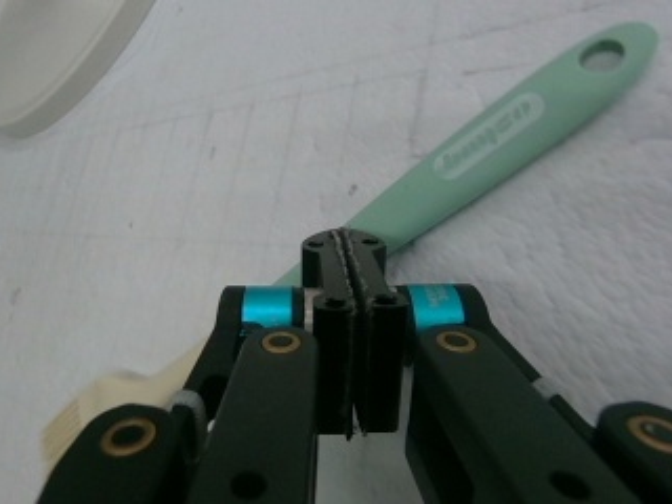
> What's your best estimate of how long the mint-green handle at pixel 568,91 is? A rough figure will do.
about 66 millimetres
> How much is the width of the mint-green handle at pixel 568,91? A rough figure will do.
about 14 millimetres
